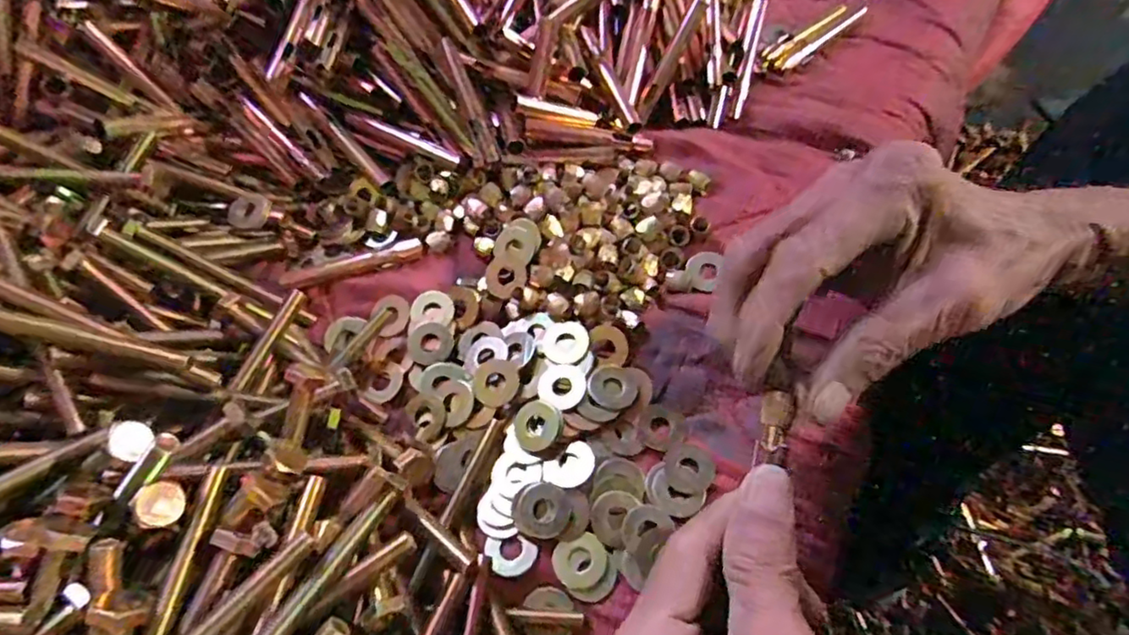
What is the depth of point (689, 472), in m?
0.308
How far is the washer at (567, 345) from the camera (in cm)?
33.8
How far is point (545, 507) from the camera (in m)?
0.295
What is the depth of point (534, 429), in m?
0.315
